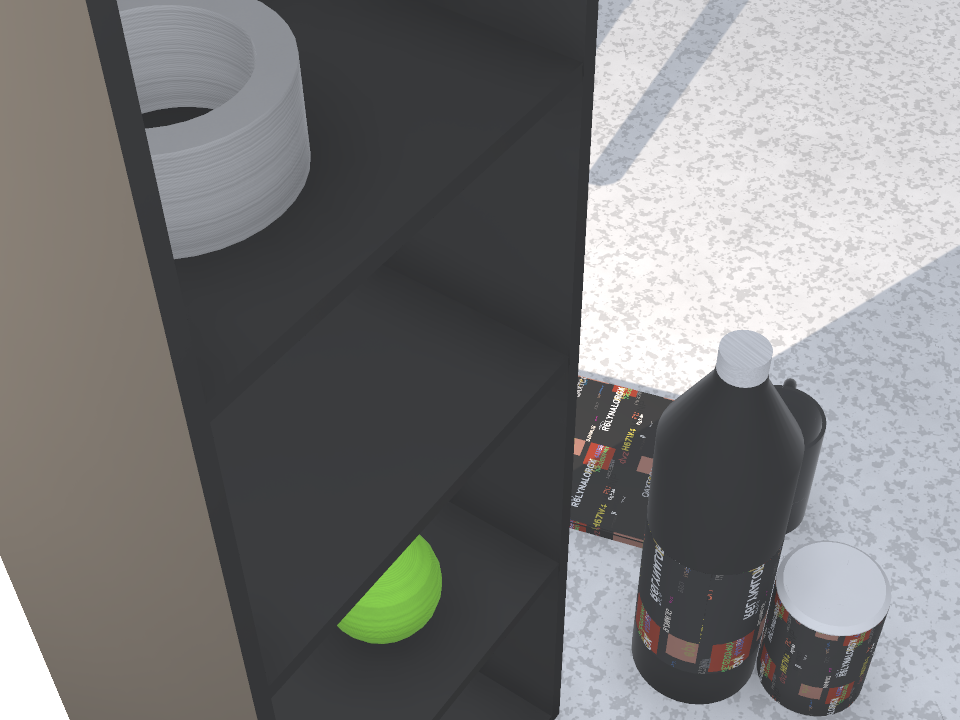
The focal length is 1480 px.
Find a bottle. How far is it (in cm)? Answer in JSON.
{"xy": [715, 526], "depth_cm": 87.5}
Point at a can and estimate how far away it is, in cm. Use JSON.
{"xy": [822, 627], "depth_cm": 93.7}
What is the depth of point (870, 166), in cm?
141.7
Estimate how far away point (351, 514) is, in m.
0.679
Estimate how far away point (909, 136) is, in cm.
144.7
